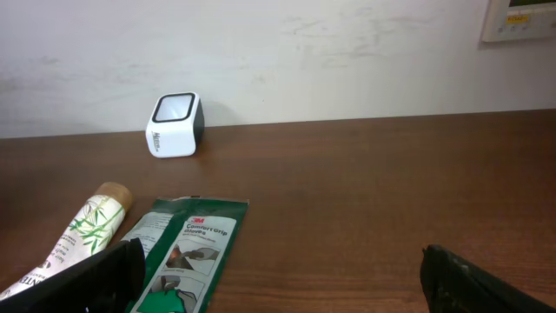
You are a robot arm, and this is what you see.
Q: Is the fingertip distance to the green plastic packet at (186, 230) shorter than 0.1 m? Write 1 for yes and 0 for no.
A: 0
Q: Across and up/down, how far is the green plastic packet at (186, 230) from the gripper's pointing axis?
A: left: 0.108 m, then down: 0.150 m
